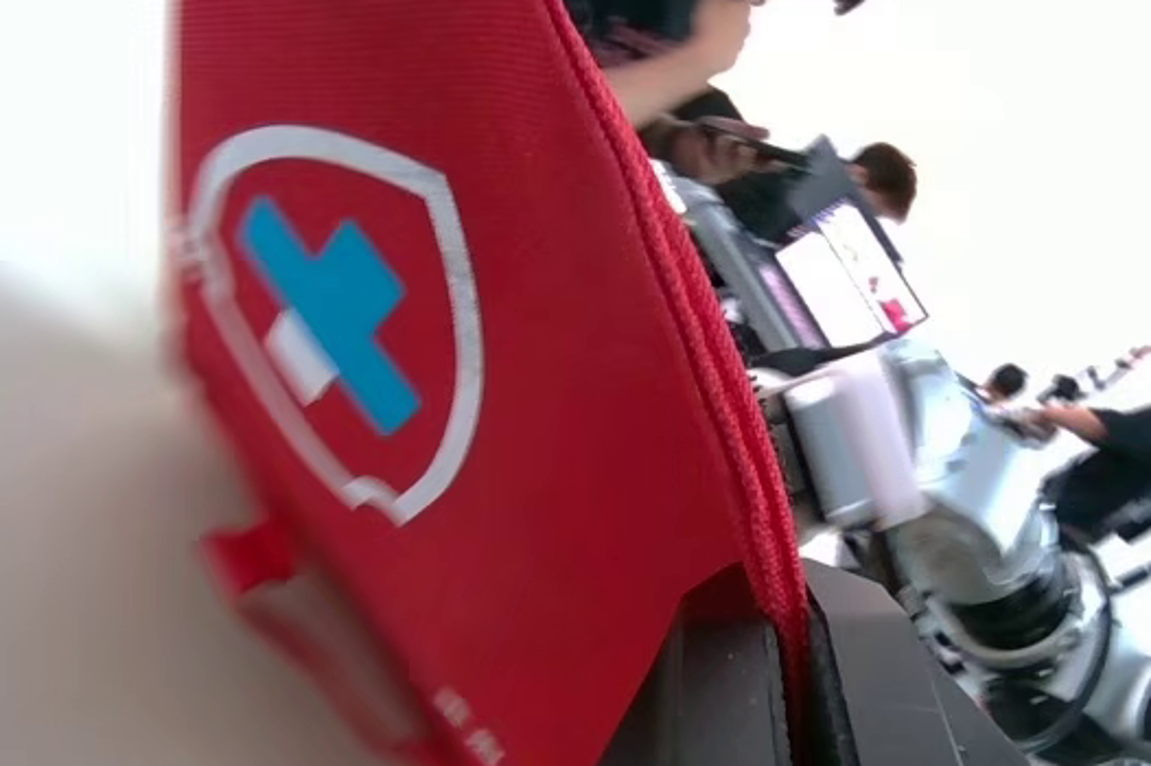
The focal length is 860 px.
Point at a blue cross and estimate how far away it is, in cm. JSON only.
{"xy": [342, 287], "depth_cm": 14.3}
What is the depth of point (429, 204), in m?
0.12
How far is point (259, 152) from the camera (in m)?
0.14
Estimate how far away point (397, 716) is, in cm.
23.2
